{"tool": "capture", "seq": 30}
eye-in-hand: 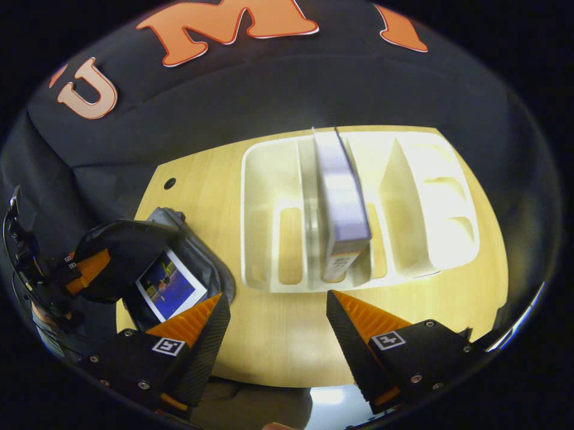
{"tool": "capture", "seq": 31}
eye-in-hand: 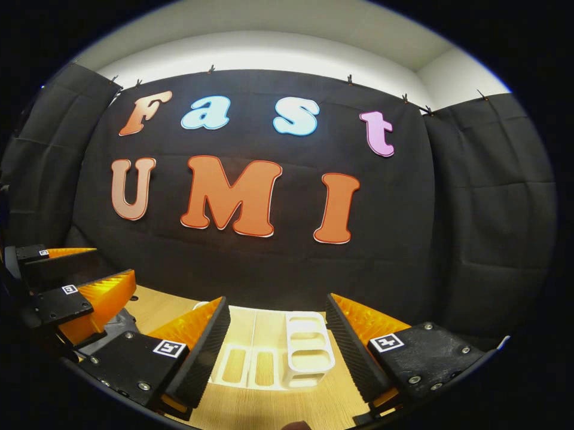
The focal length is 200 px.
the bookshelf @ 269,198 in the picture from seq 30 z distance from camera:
380mm
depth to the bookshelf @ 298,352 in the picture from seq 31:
310mm
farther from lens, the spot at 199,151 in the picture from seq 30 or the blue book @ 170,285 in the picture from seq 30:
the spot at 199,151 in the picture from seq 30
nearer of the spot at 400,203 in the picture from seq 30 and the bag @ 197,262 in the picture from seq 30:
the spot at 400,203 in the picture from seq 30
